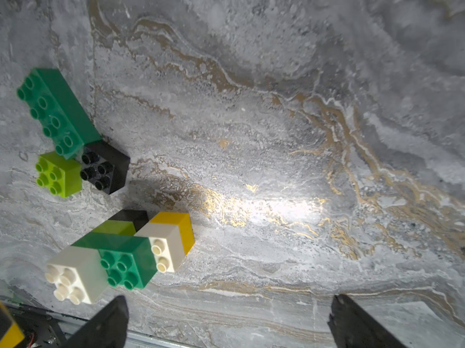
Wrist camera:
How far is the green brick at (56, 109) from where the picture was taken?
17.7 centimetres.
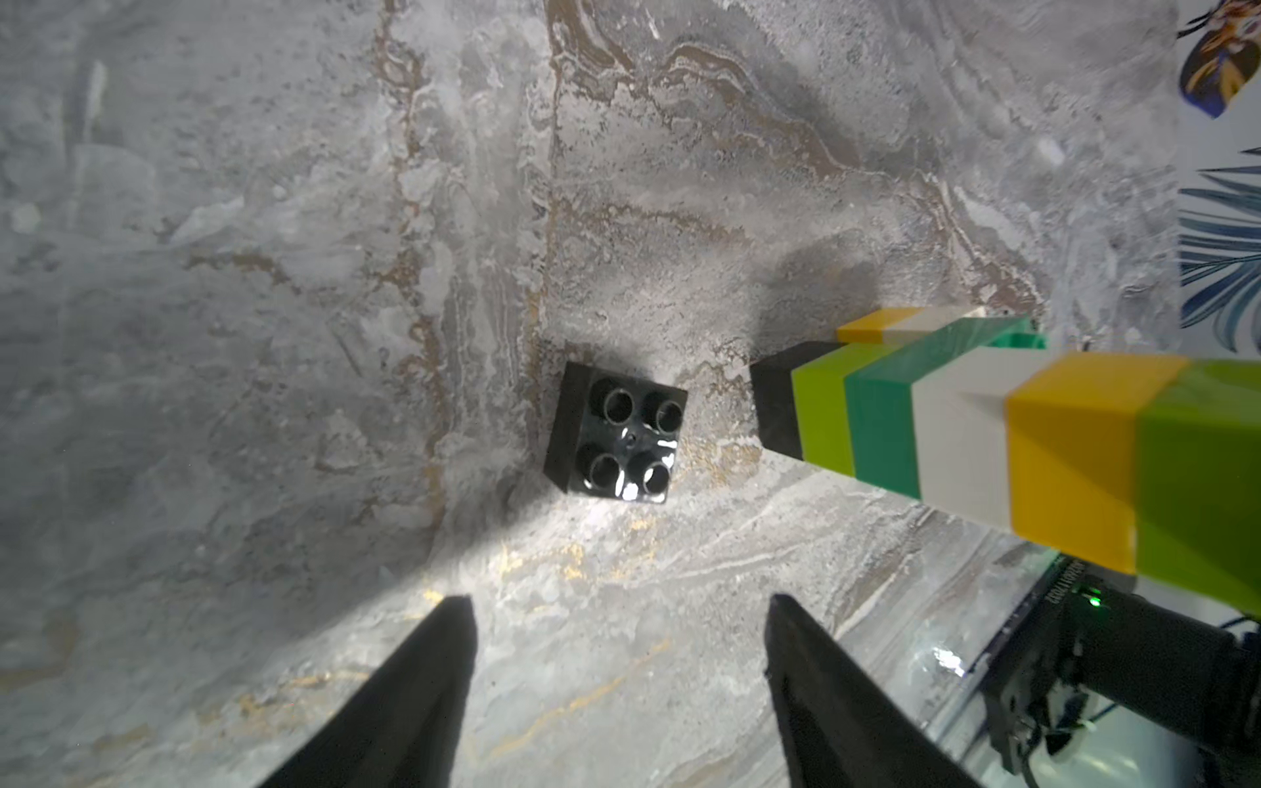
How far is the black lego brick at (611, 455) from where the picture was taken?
11.3 centimetres.
